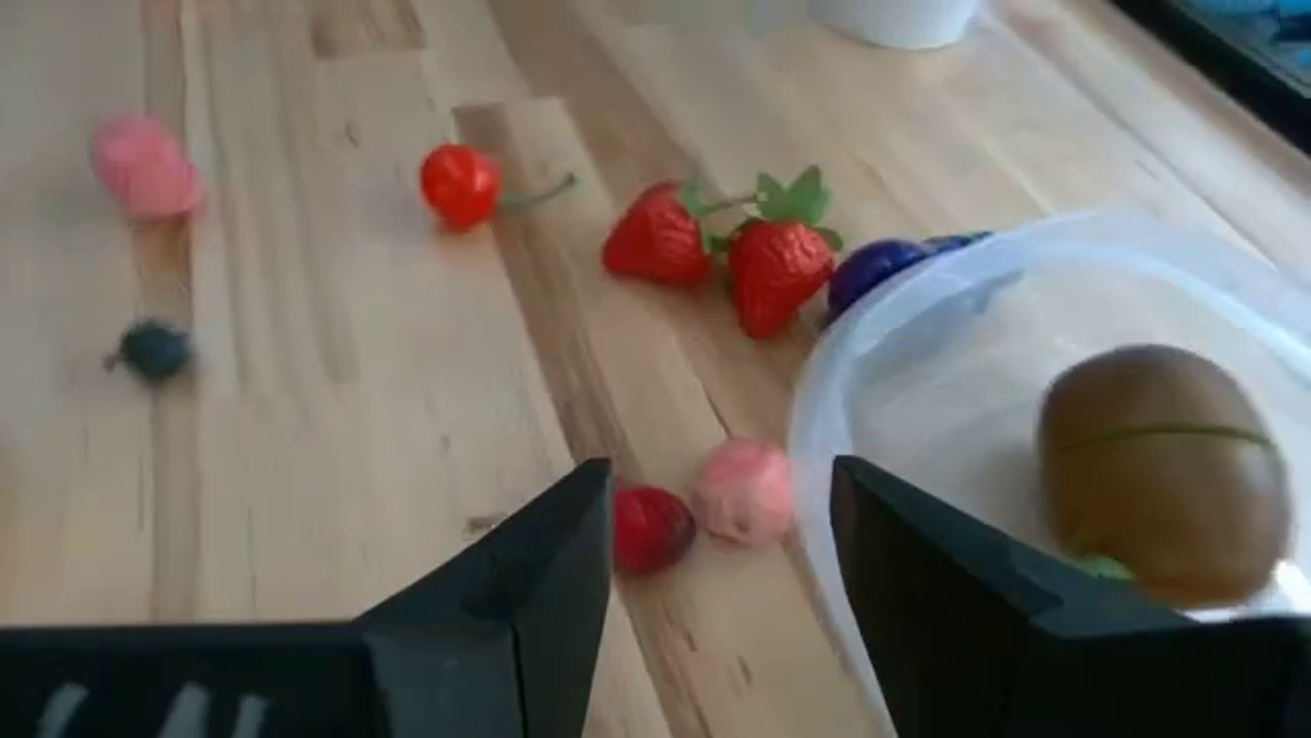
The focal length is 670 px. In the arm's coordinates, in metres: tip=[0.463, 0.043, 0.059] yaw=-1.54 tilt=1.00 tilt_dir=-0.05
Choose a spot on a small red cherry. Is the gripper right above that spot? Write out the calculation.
Small red cherry: pixel (652, 515)
Spot straight below the gripper: (680, 609)
Offset right in the image: about -0.009 m
Offset up in the image: about 0.016 m
Image right, in the arm's axes = (cos(yaw), sin(yaw)) = (cos(-1.54), sin(-1.54)) = (0.031, -1.000)
Image up, in the arm's axes = (-sin(yaw), cos(yaw)) = (1.000, 0.031)
Move = offset right * image right + offset up * image up = -0.009 * (0.031, -1.000) + 0.016 * (1.000, 0.031) = (0.016, 0.009) m
New position = tip + move = (0.463, 0.043) + (0.016, 0.009) = (0.479, 0.052) m
Length of the move = sqrt(0.016^2 + 0.009^2) = 0.018 m
Lined up (within 0.02 m)? 0.018 < 0.02, so yes
